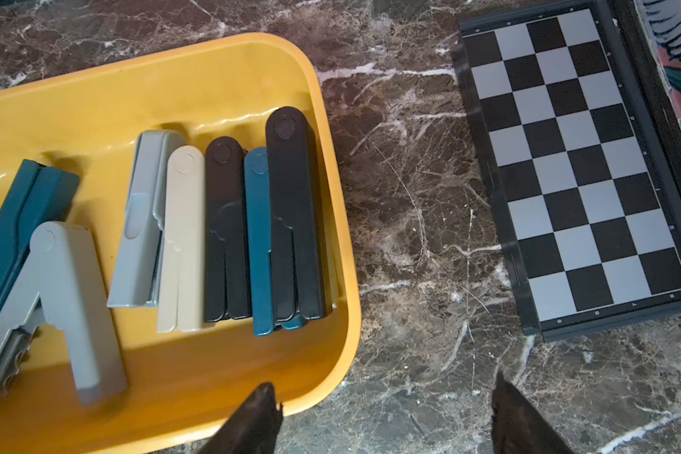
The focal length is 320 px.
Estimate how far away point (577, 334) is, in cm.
22.2
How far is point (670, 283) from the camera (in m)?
0.227
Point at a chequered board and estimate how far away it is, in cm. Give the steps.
Position in the image: (603, 255)
Opposite edges: (532, 20), (618, 305)
Apparent size = sqrt((618 - 532)**2 + (305 - 20)**2) = 298 px
True size ~ 22.4 cm
Depth = focal length * true size / apparent size = 320 * 22.4 / 298 = 24.1 cm
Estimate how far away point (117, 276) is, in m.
0.237
